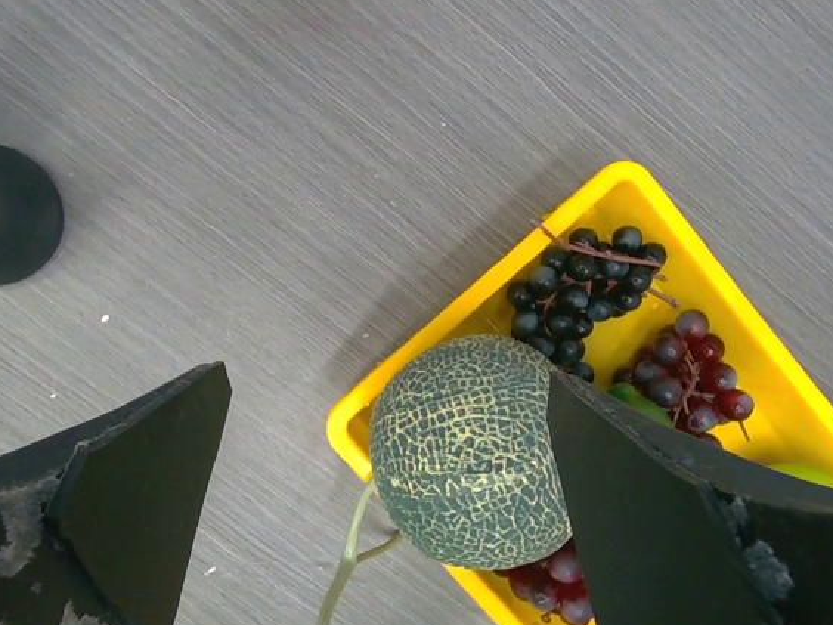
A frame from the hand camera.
The yellow tray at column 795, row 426 closer than 0.8 m to the fingertips? True or false? True.
Does the netted melon at column 467, row 480 appear on the left or right relative to the tool tip? Right.
Would the gripper still be short of the netted melon at column 467, row 480 after advancing 0.01 m in the direction it points? True or false? True.
